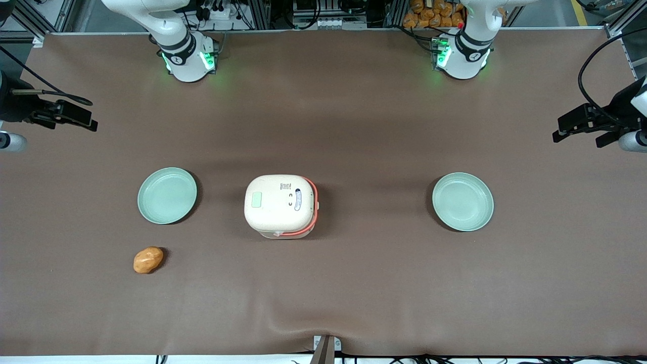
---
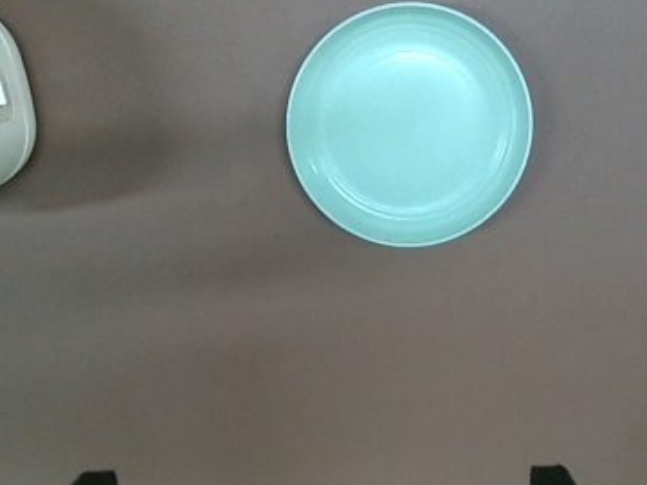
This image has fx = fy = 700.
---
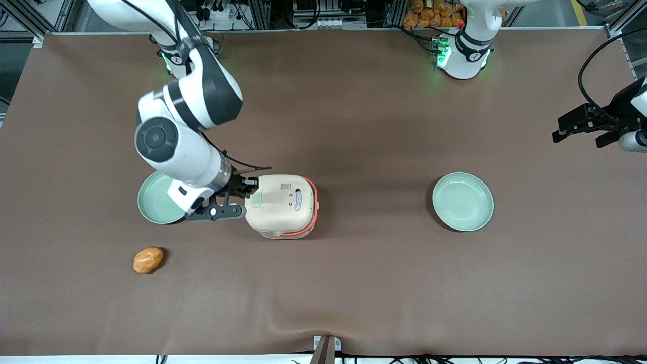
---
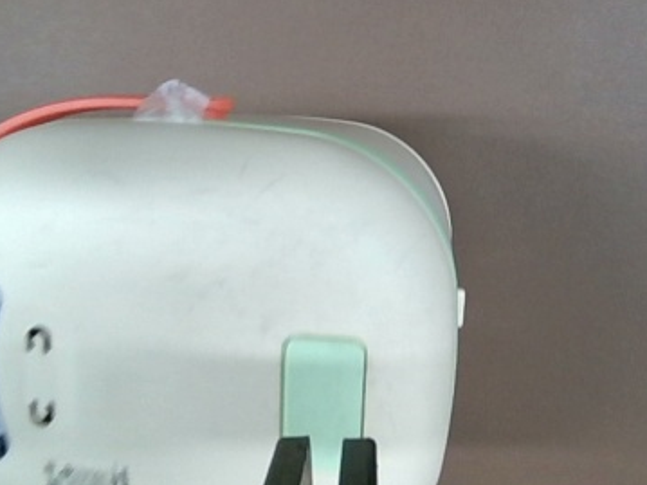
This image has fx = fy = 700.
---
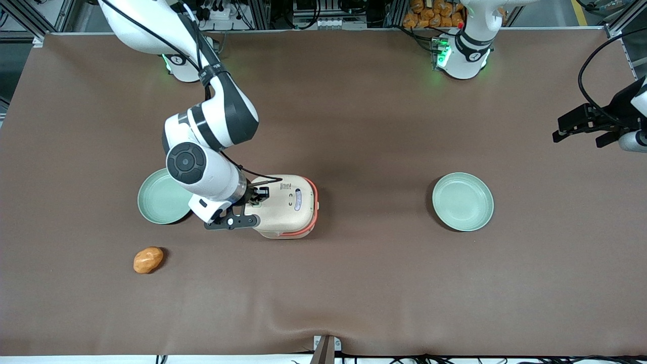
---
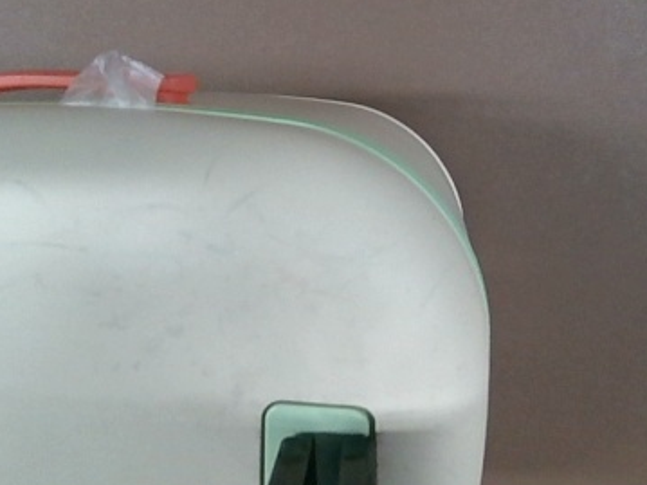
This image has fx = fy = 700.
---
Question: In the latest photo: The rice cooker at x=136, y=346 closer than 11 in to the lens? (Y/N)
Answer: Y

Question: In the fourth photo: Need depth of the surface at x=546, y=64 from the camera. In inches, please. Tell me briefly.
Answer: Around 14.0 in.

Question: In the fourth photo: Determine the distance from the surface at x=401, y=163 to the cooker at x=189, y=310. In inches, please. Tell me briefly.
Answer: About 3.9 in apart.

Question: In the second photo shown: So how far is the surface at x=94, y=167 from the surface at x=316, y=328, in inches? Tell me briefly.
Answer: 9.6 in

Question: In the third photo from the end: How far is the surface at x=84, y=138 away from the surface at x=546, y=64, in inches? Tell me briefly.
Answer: Roughly 9.4 in.

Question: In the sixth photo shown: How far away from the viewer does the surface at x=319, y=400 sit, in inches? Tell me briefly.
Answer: About 6.2 in from the camera.

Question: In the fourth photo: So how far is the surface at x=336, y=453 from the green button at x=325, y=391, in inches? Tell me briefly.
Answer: Roughly 0.8 in in a straight line.

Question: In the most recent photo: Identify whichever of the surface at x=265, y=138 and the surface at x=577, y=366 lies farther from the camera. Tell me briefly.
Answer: The surface at x=577, y=366.

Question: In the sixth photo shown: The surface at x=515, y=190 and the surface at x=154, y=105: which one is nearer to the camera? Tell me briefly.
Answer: the surface at x=154, y=105

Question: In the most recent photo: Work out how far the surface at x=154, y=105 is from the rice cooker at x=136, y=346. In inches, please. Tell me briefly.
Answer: 2.4 in

